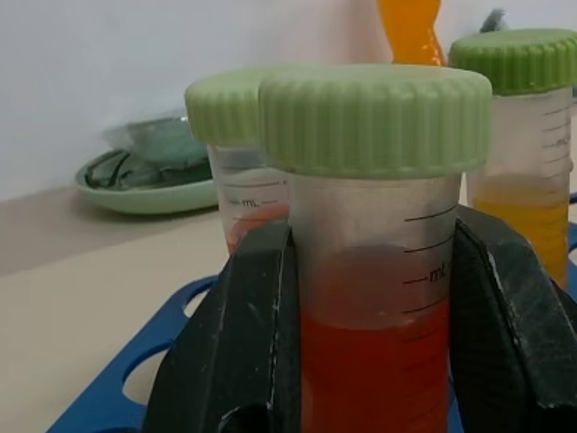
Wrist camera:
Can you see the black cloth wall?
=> No.
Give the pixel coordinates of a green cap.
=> (375,122)
